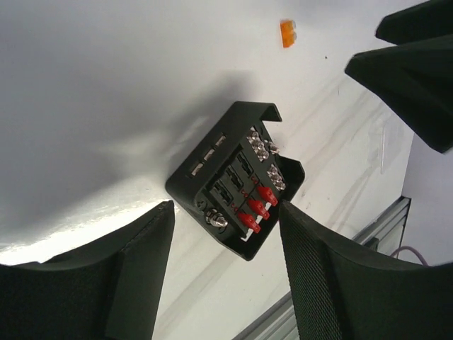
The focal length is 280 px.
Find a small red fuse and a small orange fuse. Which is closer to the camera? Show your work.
Small red fuse: at (245, 219), depth ≈ 19.3 cm
Small orange fuse: at (287, 25), depth ≈ 22.0 cm
Comparison: 19.3 < 22.0
Answer: small red fuse
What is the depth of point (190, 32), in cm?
16.7
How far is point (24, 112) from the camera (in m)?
0.12
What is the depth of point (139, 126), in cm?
15.9
